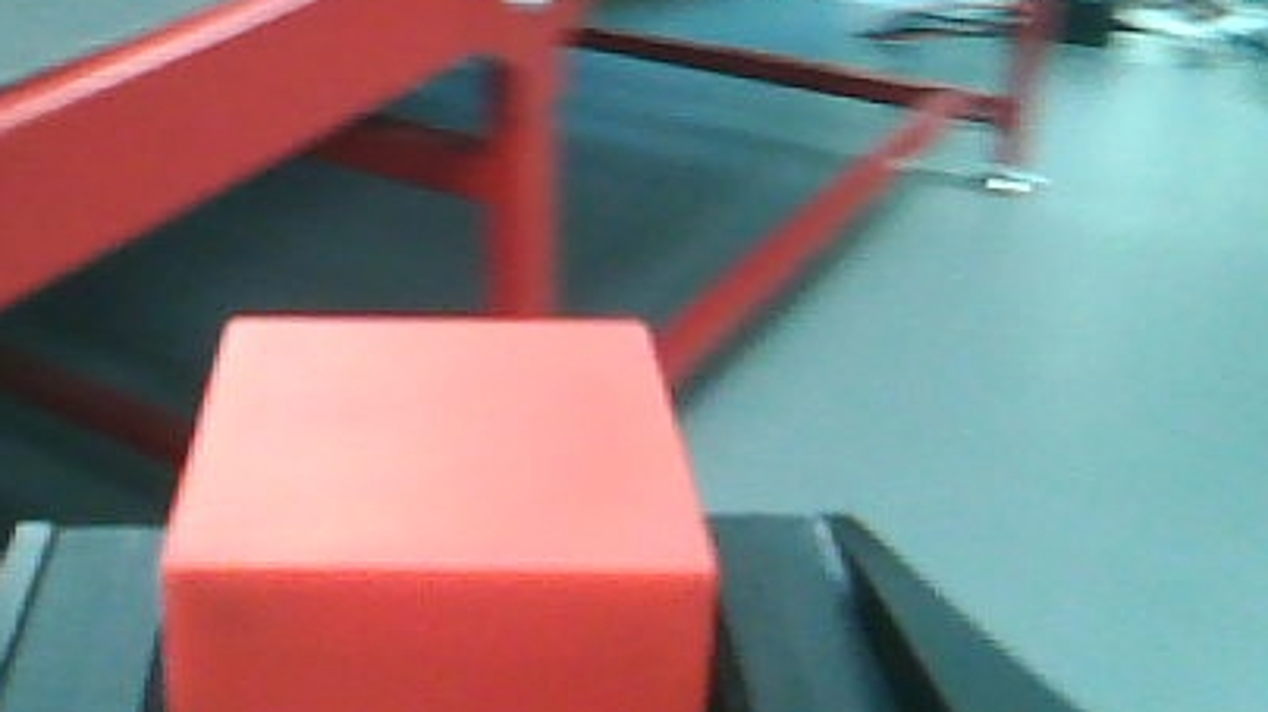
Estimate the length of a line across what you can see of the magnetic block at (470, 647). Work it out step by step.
Real size ≈ 3.5 cm
Opposite edges: (164, 647), (714, 647)
Size in the image = 714 - 164 = 550 px
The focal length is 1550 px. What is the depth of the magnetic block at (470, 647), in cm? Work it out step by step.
Distance from the camera = focal length * real size / size in the image = 1550 * 3.5 / 550 = 9.9 cm
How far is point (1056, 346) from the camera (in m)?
2.442
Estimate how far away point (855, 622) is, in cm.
9.8
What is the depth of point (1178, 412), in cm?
224.1
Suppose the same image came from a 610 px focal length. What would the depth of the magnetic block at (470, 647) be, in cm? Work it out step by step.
Distance from the camera = focal length * real size / size in the image = 610 * 3.5 / 550 = 3.9 cm
